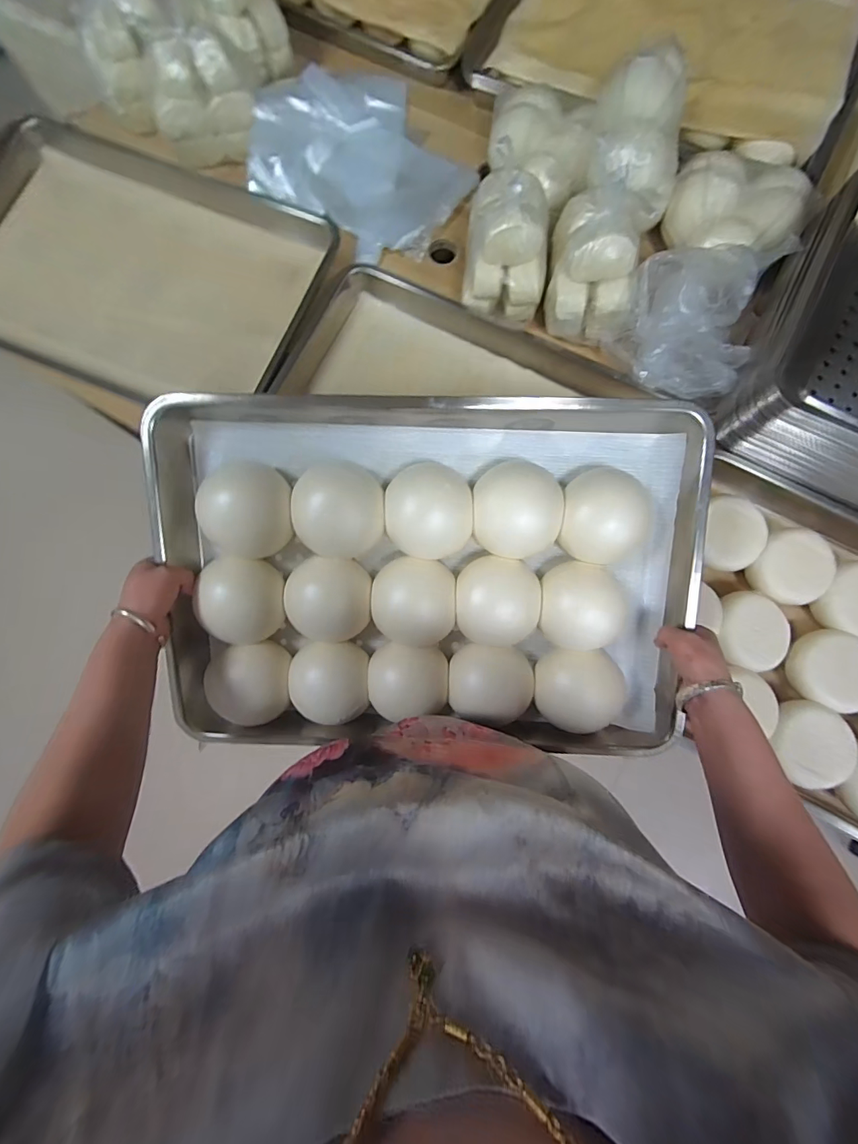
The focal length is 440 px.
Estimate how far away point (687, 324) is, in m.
0.555
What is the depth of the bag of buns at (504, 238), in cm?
63.6
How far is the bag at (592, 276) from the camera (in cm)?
63.2
